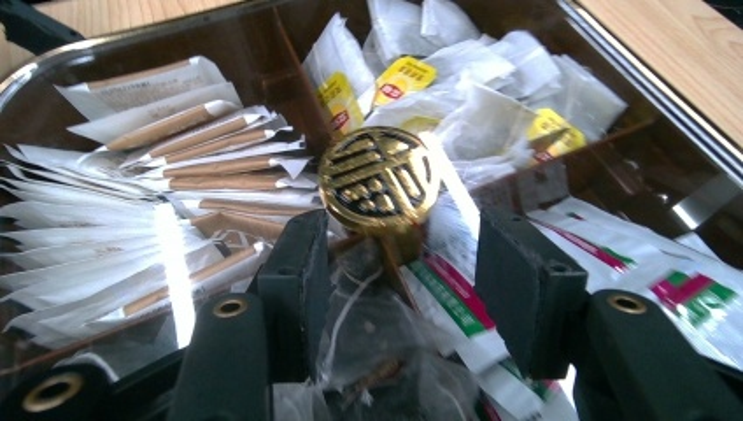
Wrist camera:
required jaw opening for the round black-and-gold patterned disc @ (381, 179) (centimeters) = 3.6
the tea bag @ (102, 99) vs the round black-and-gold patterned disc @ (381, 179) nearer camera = round black-and-gold patterned disc
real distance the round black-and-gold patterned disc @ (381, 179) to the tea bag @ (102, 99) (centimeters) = 13.5
